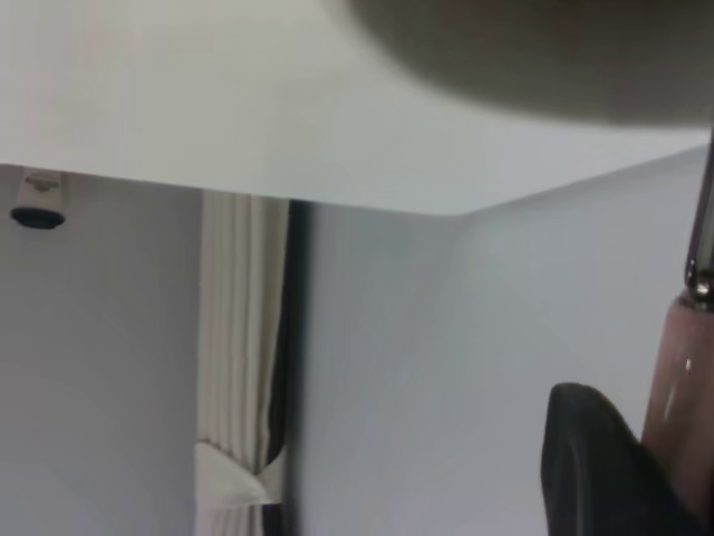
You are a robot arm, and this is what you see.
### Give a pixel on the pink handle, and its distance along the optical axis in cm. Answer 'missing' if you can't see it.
[675, 381], 10.8 centimetres

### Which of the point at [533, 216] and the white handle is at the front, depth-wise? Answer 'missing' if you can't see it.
missing

